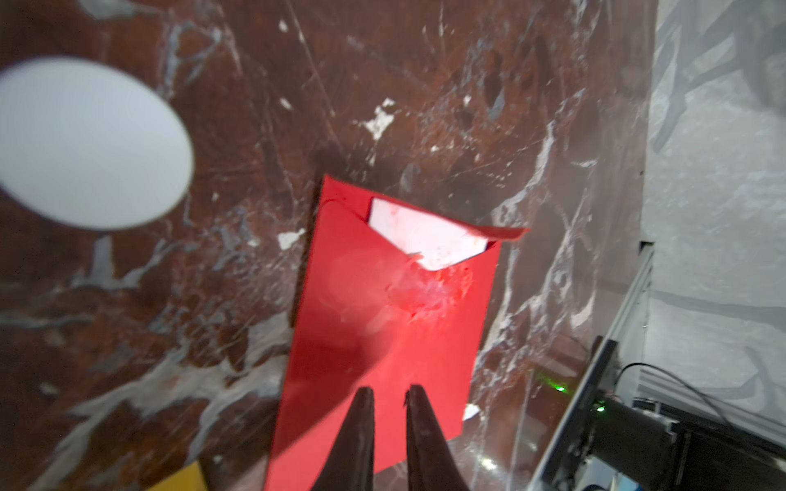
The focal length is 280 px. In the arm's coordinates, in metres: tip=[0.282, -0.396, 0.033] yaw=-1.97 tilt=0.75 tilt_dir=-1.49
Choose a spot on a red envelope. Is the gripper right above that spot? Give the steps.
Red envelope: pixel (389, 328)
Going straight down, the gripper lands at: (366, 378)
Gap right in the picture ≈ 0.010 m
Gap up in the picture ≈ 0.016 m
Picture right, in the arm's axes = (cos(yaw), sin(yaw)) = (cos(-1.97), sin(-1.97)) = (-0.389, -0.921)
Picture up, in the arm's axes = (-sin(yaw), cos(yaw)) = (0.921, -0.389)
Move = gap right · picture right + gap up · picture up = 0.010 · (-0.389, -0.921) + 0.016 · (0.921, -0.389) = (0.011, -0.015) m
Target = tip + move = (0.282, -0.396) + (0.011, -0.015) = (0.293, -0.411) m
Length of the move = √(0.011² + (-0.015)²) = 0.019 m
Lined up (within 0.02 m)? 0.019 < 0.02, so yes
